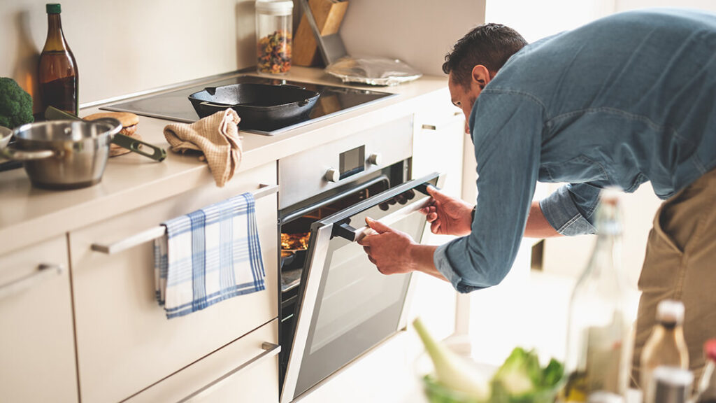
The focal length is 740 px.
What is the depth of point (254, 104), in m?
1.771
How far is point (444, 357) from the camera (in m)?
0.734
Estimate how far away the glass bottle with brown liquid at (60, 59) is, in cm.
164.7
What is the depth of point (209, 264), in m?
1.401
